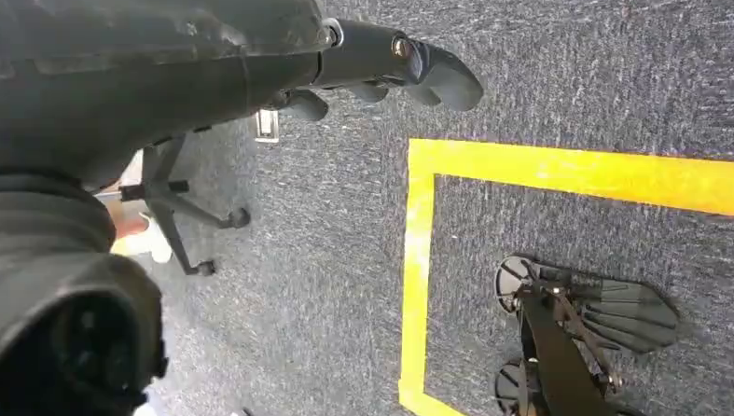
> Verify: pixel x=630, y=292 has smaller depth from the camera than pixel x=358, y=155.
Yes.
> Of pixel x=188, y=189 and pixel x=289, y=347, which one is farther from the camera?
Pixel x=188, y=189.
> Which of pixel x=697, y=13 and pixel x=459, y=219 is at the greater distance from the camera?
Pixel x=459, y=219.
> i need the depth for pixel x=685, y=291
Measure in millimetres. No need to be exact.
380 mm.
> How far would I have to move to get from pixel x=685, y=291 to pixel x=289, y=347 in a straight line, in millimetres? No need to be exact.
694 mm.
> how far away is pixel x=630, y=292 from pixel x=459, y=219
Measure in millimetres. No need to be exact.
219 mm.
